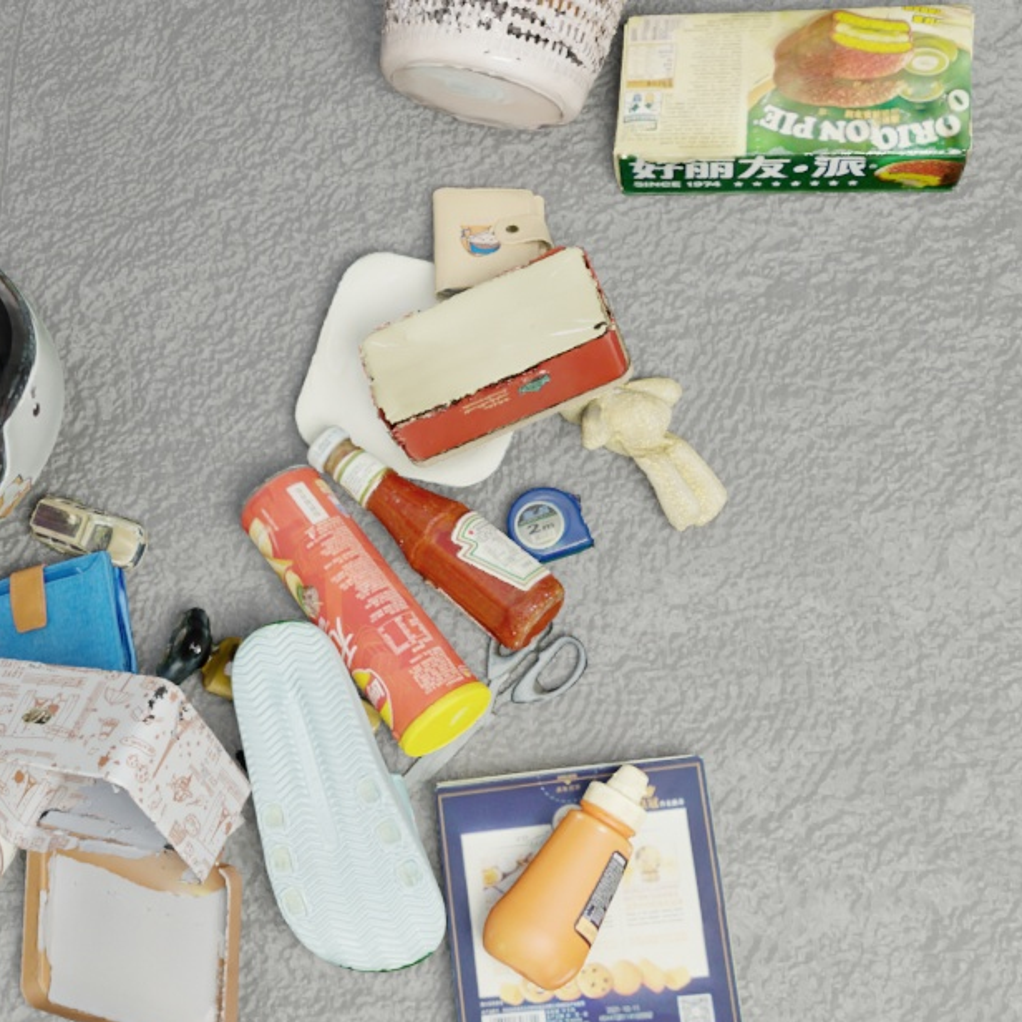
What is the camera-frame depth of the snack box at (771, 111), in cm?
108.2
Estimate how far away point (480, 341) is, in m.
0.99
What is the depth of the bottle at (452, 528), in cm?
105.2
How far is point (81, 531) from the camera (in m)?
1.12
